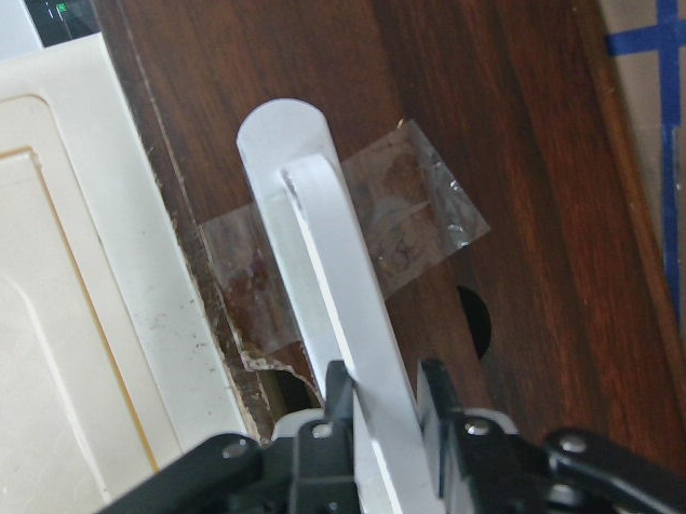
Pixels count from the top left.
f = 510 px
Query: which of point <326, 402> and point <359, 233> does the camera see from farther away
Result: point <359, 233>
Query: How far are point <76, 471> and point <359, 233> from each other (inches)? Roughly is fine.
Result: 6 in
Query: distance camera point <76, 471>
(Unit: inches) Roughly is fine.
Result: 8 in
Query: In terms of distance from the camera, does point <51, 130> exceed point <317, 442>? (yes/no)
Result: yes
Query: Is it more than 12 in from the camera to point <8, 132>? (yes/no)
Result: no
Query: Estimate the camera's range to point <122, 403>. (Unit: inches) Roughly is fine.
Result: 8 in
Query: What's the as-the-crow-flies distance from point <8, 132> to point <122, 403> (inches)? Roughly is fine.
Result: 4 in
